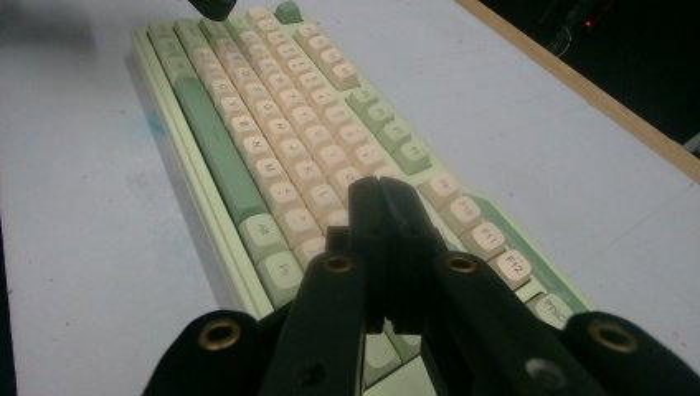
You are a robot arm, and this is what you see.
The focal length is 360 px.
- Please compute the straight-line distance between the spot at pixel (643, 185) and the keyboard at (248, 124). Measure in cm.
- about 33.5 centimetres
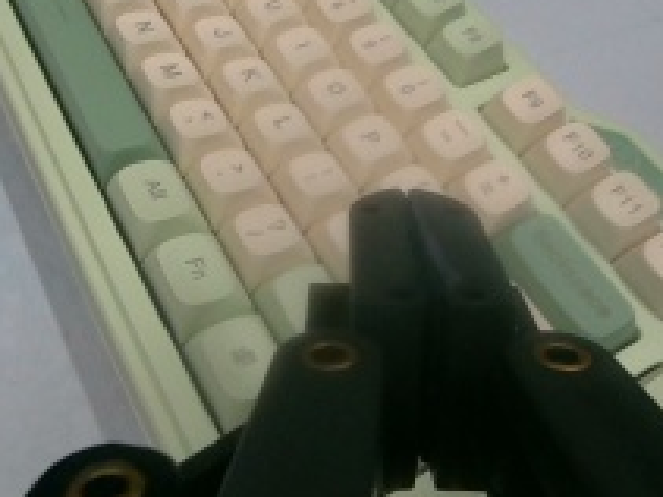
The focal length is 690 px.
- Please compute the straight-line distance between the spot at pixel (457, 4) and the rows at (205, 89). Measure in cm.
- about 8.0 centimetres
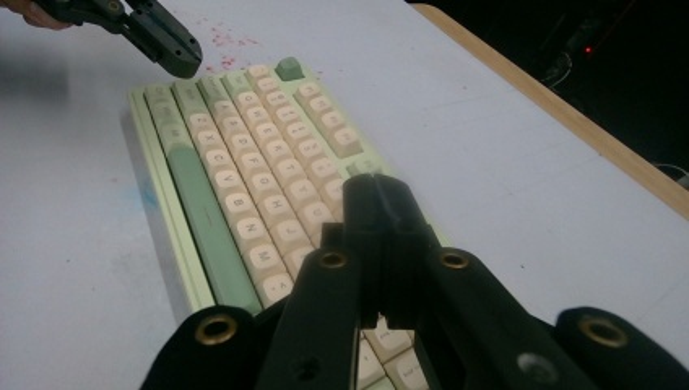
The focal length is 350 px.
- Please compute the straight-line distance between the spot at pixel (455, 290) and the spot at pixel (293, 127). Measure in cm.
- about 19.8 centimetres
